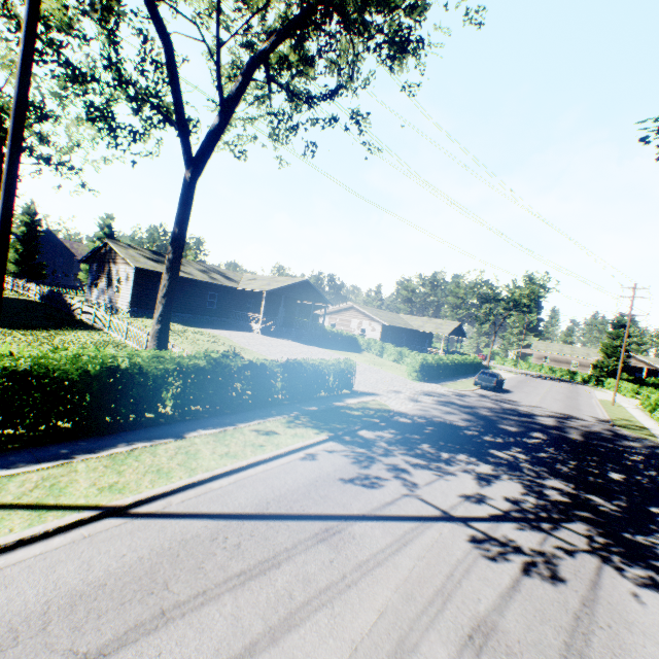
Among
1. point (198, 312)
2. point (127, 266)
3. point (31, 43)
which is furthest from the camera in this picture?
point (198, 312)

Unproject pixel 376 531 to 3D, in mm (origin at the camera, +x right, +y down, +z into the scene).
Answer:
(923, 3984, 6488)

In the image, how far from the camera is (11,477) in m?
6.18

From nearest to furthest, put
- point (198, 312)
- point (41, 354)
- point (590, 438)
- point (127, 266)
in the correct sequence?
point (41, 354) < point (590, 438) < point (127, 266) < point (198, 312)

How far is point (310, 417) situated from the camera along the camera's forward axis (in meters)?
12.8

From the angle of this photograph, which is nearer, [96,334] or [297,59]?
[297,59]

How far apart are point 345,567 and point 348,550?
0.43 meters

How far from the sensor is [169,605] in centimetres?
426

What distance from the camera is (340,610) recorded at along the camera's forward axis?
4.60 m

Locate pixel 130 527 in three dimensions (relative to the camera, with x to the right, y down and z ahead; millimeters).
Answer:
(-3354, 3337, 5547)

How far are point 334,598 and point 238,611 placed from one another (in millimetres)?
1354

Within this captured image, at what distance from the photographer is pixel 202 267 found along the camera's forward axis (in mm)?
35656

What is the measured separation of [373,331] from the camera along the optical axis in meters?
43.2

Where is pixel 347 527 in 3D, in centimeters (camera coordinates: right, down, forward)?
(35, 389, 647)

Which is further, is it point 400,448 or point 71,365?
point 400,448

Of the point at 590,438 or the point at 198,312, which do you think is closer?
the point at 590,438

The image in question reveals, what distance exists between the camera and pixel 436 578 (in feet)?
18.1

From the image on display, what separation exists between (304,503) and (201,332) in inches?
816

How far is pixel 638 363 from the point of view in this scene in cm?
5950

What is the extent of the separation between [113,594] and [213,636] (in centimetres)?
148

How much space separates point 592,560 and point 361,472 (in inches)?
200

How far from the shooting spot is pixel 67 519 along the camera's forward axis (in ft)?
17.5

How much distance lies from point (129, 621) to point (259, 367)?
9270mm
